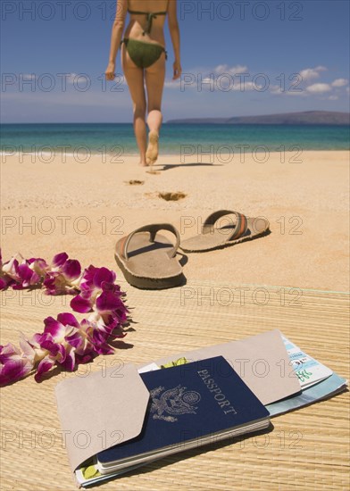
[INFO] physical length of the tan envelope located at <129, 396> (centimeters): 17.1
[INFO] direct distance the passport cover located at <190, 408>–the tan envelope located at <129, 396> (centimeters): 4.5
[INFO] true length of the passport cover located at <190, 408> (centimeters): 11.7
[INFO] camera depth of the passport cover located at <190, 408> (centimeters): 46.6
